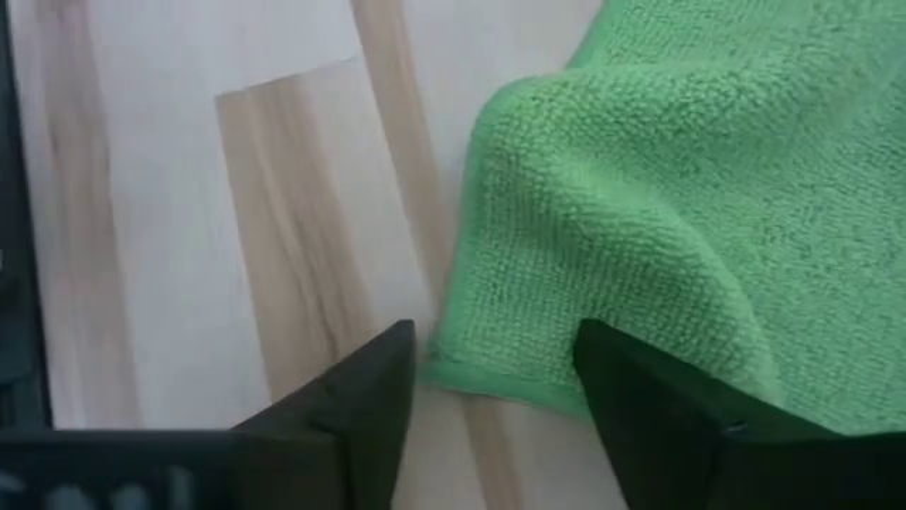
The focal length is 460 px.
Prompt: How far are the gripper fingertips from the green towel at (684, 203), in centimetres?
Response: 5.1

